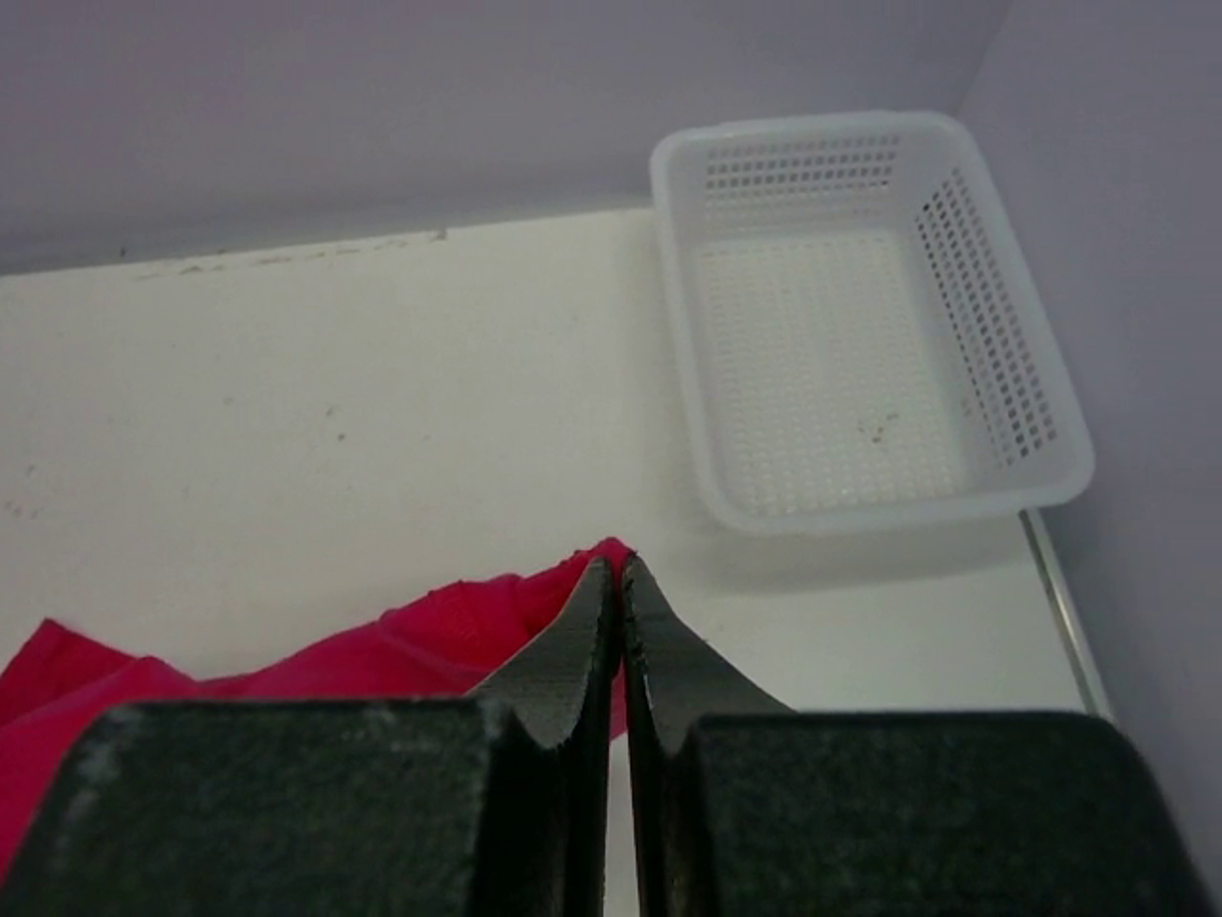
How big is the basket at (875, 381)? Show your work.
Real size ≈ 26.7 cm
Edge pixels: (677, 349), (1035, 292)
Apparent size = √((1035 - 677)² + (349 - 292)²) = 363 px
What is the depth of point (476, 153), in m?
0.664
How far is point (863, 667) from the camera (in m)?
0.540
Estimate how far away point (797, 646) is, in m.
0.547
